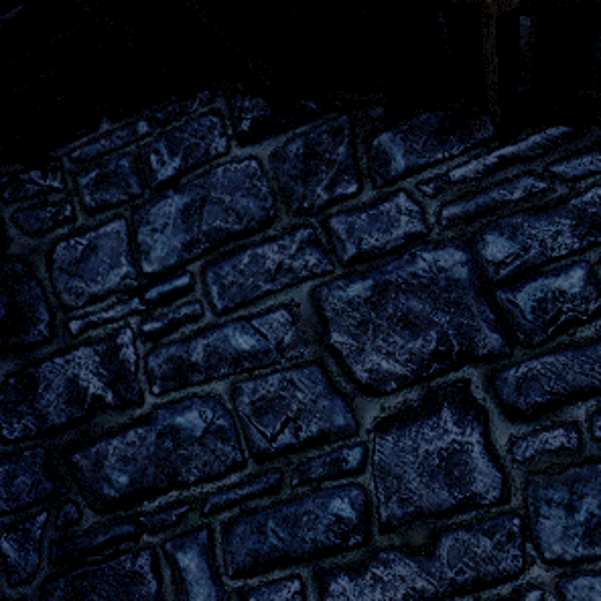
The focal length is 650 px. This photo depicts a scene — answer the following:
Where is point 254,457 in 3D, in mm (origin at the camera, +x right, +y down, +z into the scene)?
(-305, 1038, 4482)

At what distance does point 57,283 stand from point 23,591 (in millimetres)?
2119

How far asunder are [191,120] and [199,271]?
1.12 m

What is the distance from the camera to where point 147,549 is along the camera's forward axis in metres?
4.70

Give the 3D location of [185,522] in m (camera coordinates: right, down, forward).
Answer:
(-0.79, 1.50, 4.61)

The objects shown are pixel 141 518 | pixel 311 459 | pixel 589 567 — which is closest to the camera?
pixel 589 567

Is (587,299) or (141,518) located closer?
(587,299)

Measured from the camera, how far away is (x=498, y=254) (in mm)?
4043

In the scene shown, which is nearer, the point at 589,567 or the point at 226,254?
the point at 589,567

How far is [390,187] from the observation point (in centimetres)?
426

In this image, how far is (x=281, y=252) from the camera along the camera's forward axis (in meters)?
4.48

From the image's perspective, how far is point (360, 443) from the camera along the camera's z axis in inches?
168

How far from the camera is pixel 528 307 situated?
3.98m

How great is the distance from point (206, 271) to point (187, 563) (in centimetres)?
200

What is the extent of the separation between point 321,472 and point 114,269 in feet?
6.93

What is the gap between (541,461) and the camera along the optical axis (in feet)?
12.9

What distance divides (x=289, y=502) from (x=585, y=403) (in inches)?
77.4

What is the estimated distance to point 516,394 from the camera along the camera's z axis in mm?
3988

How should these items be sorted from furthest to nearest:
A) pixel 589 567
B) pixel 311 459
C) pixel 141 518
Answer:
1. pixel 141 518
2. pixel 311 459
3. pixel 589 567

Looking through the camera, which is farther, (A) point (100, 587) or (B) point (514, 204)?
(A) point (100, 587)

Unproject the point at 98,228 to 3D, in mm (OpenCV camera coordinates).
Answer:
(-1537, -570, 4934)

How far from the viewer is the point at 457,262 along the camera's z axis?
13.5ft

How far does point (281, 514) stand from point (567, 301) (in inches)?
89.9
